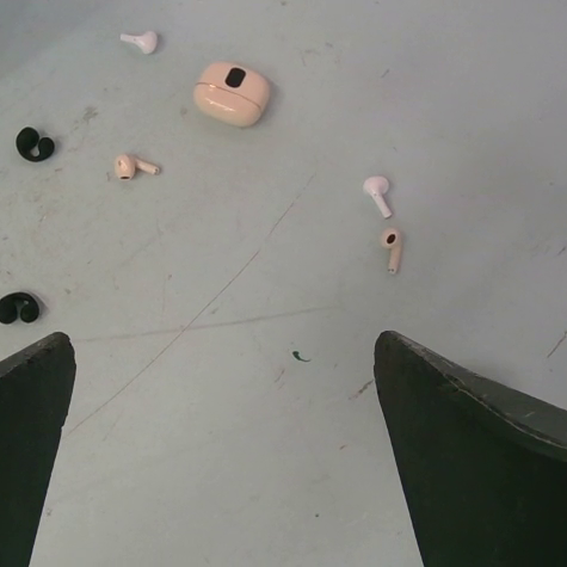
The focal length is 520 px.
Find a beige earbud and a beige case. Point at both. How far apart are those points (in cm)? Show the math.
Beige earbud: pixel (129, 164), depth ≈ 36.8 cm
Beige case: pixel (232, 88), depth ≈ 37.4 cm
Gap in the image plane ≈ 9.3 cm
Depth gap = 37.4 − 36.8 = 0.6 cm
Total distance = √(gap in the image plane² + depth gap²) = √(9.3² + 0.6²) = 9.3 cm
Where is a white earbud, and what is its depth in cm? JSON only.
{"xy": [376, 185], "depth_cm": 36.8}
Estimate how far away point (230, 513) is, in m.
0.314
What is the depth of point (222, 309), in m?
0.350
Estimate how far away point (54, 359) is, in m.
0.134
